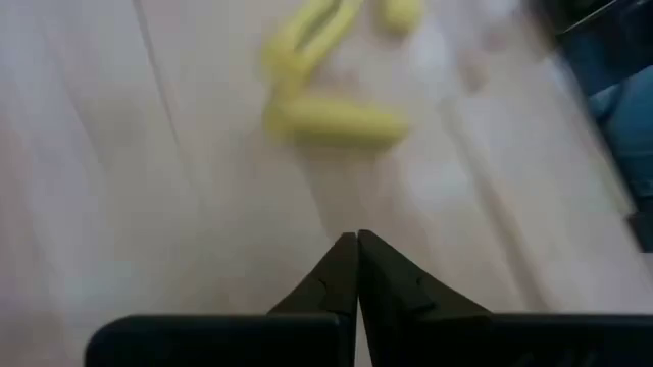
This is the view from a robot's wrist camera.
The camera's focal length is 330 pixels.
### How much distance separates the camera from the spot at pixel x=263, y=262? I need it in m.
0.120 metres.

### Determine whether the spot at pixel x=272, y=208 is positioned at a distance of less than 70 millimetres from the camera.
No.

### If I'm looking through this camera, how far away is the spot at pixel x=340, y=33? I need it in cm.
15.1 centimetres.

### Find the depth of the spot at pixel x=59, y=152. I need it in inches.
4.1 inches.

